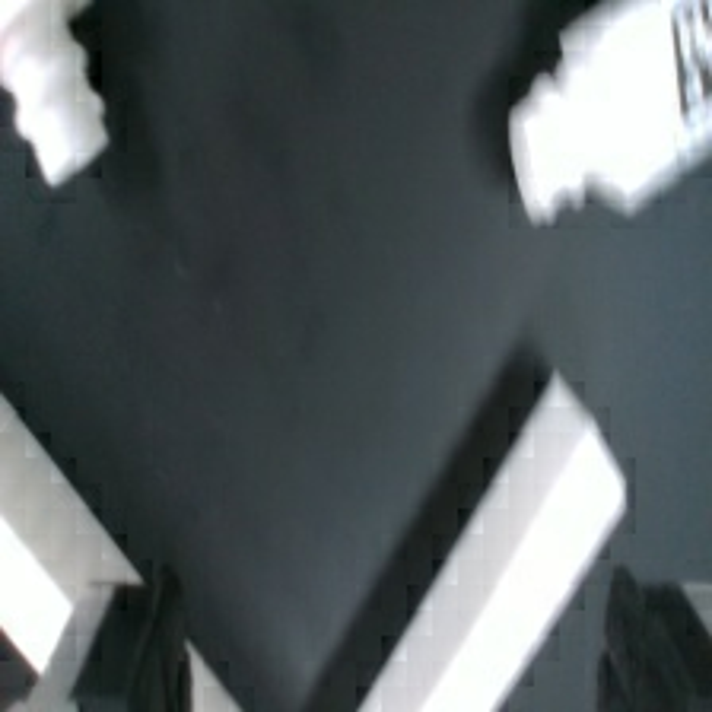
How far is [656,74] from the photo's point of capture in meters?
0.160

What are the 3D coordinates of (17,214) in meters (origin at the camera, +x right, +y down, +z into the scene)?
(-0.122, -0.027, 0.179)

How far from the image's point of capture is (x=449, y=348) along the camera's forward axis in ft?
0.650

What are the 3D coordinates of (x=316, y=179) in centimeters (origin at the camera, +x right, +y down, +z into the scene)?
(-1.6, -3.5, 18.4)

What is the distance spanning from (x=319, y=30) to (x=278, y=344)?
0.067m

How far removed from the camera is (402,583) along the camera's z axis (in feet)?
0.698

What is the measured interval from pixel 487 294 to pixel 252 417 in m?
0.096

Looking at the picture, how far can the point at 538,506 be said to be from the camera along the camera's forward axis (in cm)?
18.5

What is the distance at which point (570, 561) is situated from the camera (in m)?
0.188

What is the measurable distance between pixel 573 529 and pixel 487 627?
0.038 m

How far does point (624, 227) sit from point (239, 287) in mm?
149

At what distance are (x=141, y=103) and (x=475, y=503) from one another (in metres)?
0.154

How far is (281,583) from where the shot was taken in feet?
0.684

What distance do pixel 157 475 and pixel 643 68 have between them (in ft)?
0.623

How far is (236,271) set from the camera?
0.188 m

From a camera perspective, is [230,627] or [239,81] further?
[230,627]

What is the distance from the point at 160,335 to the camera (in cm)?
18.9

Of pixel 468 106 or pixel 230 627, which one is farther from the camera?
pixel 230 627

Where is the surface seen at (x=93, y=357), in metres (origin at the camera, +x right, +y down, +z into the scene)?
(-0.100, 0.002, 0.189)

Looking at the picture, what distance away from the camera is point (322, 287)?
191mm

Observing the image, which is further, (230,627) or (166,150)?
(230,627)
